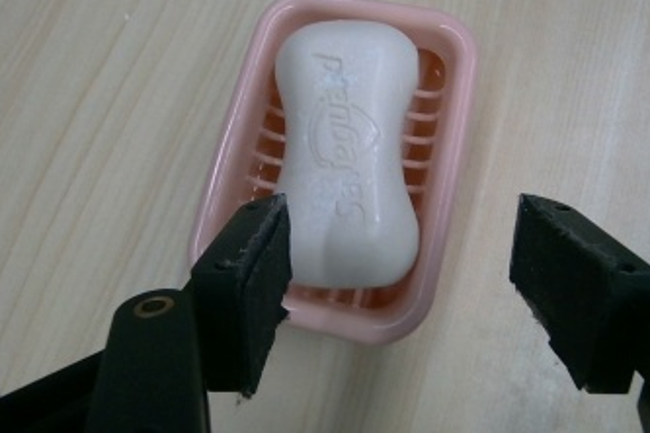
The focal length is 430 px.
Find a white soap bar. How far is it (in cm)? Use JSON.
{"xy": [346, 59], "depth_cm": 13.7}
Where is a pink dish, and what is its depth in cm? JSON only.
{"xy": [375, 314], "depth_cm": 13.7}
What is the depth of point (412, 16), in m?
0.157
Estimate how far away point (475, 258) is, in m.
0.169
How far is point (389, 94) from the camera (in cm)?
13.7
